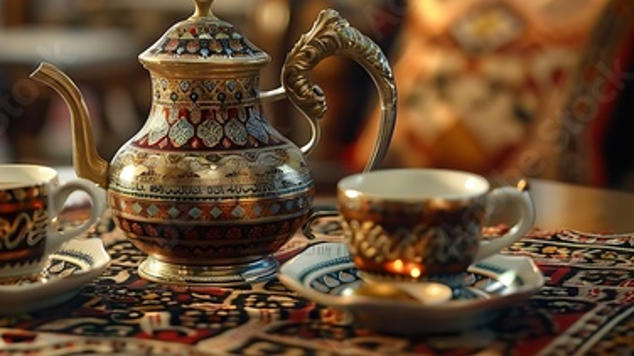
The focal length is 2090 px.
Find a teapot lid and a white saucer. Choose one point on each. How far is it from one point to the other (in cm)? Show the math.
Teapot lid: pixel (203, 36), depth ≈ 111.0 cm
White saucer: pixel (410, 318), depth ≈ 98.1 cm
Difference in the image plane ≈ 17.0 cm
Depth difference = 111.0 − 98.1 = 12.9 cm
Straight-line distance = √(difference in the image plane² + depth difference²) = √(17.0² + 12.9²) = 21.3 cm
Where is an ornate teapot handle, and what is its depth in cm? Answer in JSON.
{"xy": [312, 95], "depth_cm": 112.0}
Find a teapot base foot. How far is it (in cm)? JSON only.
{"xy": [208, 272], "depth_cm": 110.6}
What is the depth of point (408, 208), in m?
0.986
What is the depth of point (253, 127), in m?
1.109
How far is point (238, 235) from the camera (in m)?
1.086
